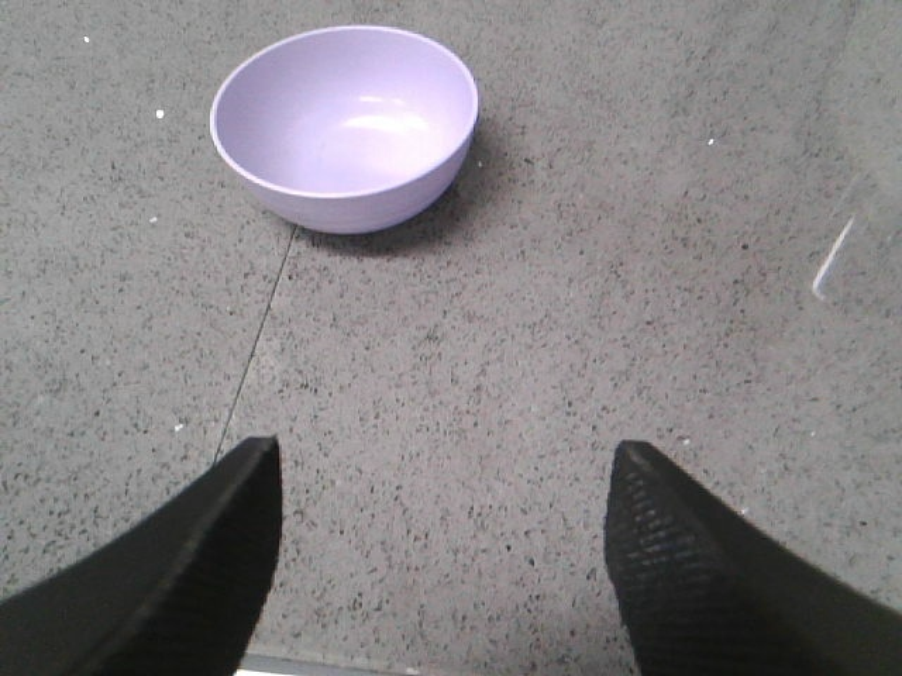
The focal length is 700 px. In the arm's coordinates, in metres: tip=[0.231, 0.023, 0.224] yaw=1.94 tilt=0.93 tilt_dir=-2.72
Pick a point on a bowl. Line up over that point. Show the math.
Bowl: at (346, 123)
Spot straight below the gripper: (472, 633)
Offset right in the picture ≈ -0.070 m
Offset up in the picture ≈ 0.270 m
Picture right, in the arm's axes = (cos(yaw), sin(yaw)) = (cos(1.94), sin(1.94)) = (-0.361, 0.933)
Picture up, in the arm's axes = (-sin(yaw), cos(yaw)) = (-0.933, -0.361)
Move = offset right × picture right + offset up × picture up = -0.070 × (-0.361, 0.933) + 0.270 × (-0.933, -0.361) = (-0.227, -0.163) m
Target = tip + move = (0.231, 0.023) + (-0.227, -0.163) = (0.004, -0.140) m
Distance to move = √((-0.227)² + (-0.163)²) = 0.279 m
Lined up before moving (within 0.02 m)? 0.279 ≥ 0.02, so no
